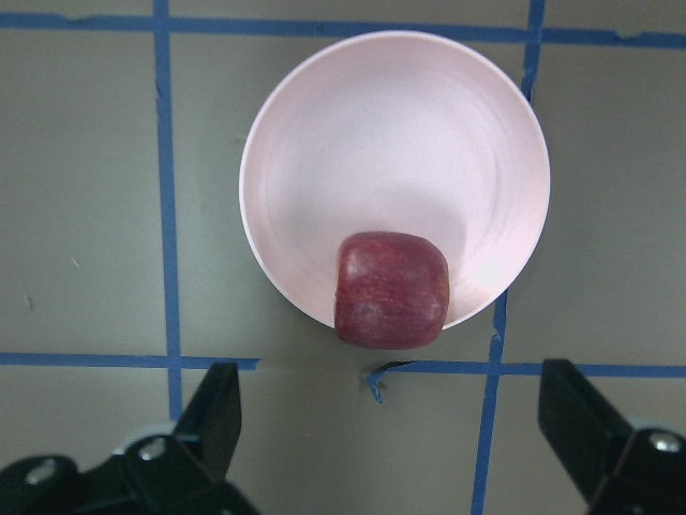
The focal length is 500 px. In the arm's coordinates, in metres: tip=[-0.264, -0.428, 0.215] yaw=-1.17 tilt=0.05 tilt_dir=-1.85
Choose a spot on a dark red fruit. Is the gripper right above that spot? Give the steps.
Dark red fruit: at (393, 283)
Where the gripper would land: (369, 272)
Gap right in the image ≈ 0.013 m
Gap up in the image ≈ -0.005 m
Image right, in the arm's axes = (cos(yaw), sin(yaw)) = (cos(-1.17), sin(-1.17)) = (0.390, -0.921)
Image up, in the arm's axes = (-sin(yaw), cos(yaw)) = (0.921, 0.390)
Move = gap right · image right + gap up · image up = 0.013 · (0.390, -0.921) + (-0.005) · (0.921, 0.390) = (0.000, -0.014) m
New position = tip + move = (-0.264, -0.428) + (0.000, -0.014) = (-0.264, -0.442) m
Distance to move = √(0.000² + (-0.014)²) = 0.014 m
Lined up (within 0.02 m)? 0.014 < 0.02, so yes
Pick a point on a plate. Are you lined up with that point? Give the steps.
Plate: at (397, 131)
Where the gripper would land: (369, 272)
Gap right in the image ≈ 0.022 m
Gap up in the image ≈ 0.078 m
Image right, in the arm's axes = (cos(yaw), sin(yaw)) = (cos(-1.17), sin(-1.17)) = (0.390, -0.921)
Image up, in the arm's axes = (-sin(yaw), cos(yaw)) = (0.921, 0.390)
Move = gap right · image right + gap up · image up = 0.022 · (0.390, -0.921) + 0.078 · (0.921, 0.390) = (0.080, 0.010) m
New position = tip + move = (-0.264, -0.428) + (0.080, 0.010) = (-0.184, -0.418) m
Distance to move = √(0.080² + 0.010²) = 0.081 m
Lined up (within 0.02 m)? 0.081 ≥ 0.02, so no
